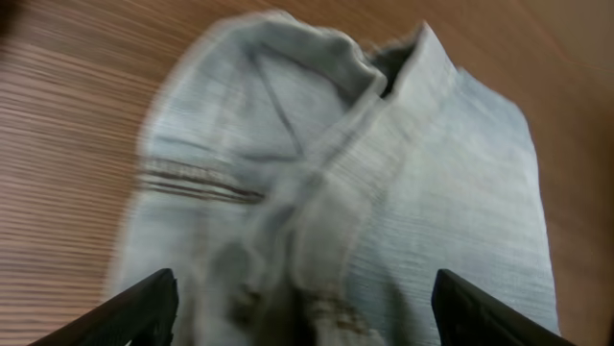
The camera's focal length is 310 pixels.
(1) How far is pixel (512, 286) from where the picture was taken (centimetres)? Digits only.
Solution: 17.5
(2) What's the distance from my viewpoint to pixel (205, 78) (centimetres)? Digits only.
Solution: 10.9
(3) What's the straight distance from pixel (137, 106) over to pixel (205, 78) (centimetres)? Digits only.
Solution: 5.6
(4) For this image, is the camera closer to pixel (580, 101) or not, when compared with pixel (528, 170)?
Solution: no
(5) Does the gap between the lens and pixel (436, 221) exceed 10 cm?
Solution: yes
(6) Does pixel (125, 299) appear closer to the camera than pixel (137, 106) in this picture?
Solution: yes
